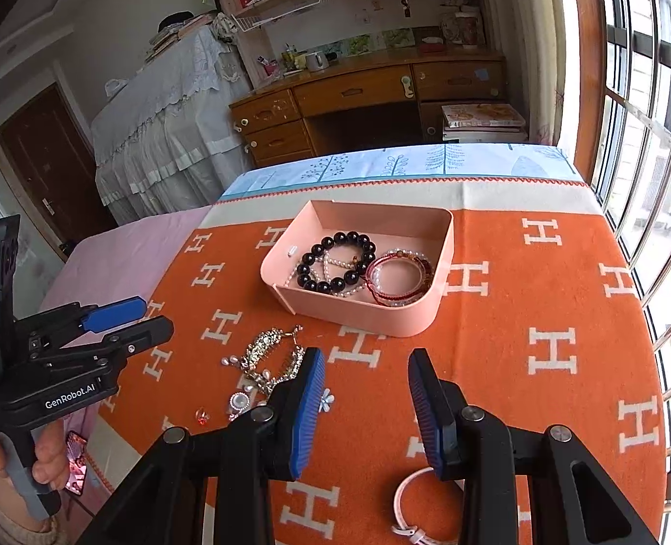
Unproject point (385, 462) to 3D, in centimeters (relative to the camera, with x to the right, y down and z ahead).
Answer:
(3.4, 14.1, 18.9)

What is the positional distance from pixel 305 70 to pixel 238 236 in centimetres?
122.3

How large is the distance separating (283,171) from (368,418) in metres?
0.502

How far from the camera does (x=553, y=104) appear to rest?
46.6 centimetres

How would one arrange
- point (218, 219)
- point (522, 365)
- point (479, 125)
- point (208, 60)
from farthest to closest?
point (208, 60) > point (479, 125) > point (218, 219) > point (522, 365)

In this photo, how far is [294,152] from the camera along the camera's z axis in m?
1.338

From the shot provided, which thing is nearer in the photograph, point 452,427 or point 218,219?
point 452,427

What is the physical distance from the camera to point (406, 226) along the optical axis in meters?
0.325

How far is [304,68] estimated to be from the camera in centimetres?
129.9

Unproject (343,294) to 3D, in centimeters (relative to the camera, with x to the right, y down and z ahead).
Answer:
(0.8, 2.3, 30.5)

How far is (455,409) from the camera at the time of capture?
0.248 feet

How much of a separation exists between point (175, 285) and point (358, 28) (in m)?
1.564

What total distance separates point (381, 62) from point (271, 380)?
117.1cm

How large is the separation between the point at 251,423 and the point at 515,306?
24.9 centimetres

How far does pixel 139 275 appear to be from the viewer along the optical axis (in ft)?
2.578

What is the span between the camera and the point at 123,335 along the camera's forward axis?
0.507ft

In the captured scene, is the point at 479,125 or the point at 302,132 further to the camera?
the point at 302,132

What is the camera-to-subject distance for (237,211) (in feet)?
1.710

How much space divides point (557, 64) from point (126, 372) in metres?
0.980

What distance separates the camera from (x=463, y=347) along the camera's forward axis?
0.230m

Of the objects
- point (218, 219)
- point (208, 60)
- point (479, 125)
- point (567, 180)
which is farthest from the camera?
point (208, 60)

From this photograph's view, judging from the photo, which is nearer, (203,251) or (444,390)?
(444,390)

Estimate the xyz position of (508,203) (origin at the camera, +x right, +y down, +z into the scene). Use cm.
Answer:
(21.5, -9.0, 32.5)
